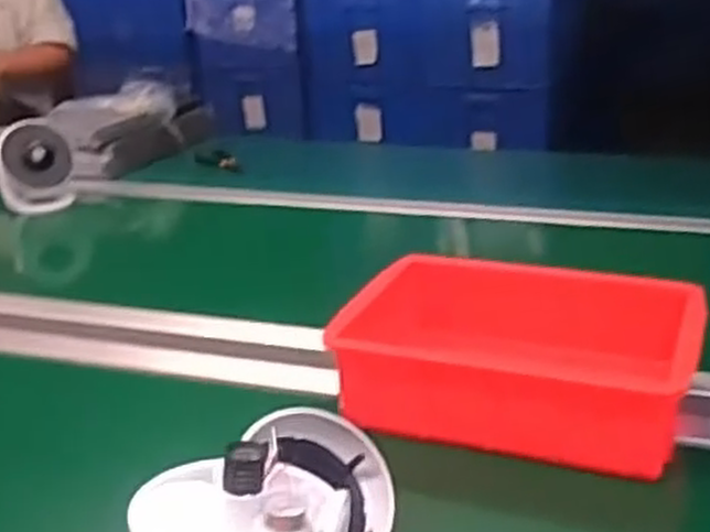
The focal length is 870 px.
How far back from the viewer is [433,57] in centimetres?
263.2

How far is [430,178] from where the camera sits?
2372mm

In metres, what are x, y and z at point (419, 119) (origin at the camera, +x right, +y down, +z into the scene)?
(0.203, -0.460, 2.732)

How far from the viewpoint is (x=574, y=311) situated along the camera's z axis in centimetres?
81.7

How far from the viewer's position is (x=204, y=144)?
164.2 cm

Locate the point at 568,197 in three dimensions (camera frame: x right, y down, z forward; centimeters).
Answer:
(62.1, -19.9, 251.2)

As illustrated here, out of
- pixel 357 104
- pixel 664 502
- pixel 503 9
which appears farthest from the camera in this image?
pixel 357 104

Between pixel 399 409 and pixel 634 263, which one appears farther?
pixel 634 263

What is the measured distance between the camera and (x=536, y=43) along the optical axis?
2.512 meters

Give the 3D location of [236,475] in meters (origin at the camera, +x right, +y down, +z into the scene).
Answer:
(-0.065, 0.115, 0.484)

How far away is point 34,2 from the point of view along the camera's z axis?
200.6 centimetres

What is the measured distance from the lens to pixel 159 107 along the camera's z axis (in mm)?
1627

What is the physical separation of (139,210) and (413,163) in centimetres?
98.0

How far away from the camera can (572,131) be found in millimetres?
2523

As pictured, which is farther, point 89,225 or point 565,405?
point 89,225

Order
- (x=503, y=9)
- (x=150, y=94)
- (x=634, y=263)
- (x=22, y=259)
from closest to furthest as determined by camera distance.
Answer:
1. (x=22, y=259)
2. (x=150, y=94)
3. (x=634, y=263)
4. (x=503, y=9)

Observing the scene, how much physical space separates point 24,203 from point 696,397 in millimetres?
1071

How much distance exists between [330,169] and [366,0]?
618 millimetres

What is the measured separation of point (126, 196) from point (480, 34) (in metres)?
1.405

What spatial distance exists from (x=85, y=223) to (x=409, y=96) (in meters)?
1.494

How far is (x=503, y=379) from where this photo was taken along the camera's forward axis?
2.194 feet

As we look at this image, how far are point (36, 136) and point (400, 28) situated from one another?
1518 mm

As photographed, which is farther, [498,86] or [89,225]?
[498,86]
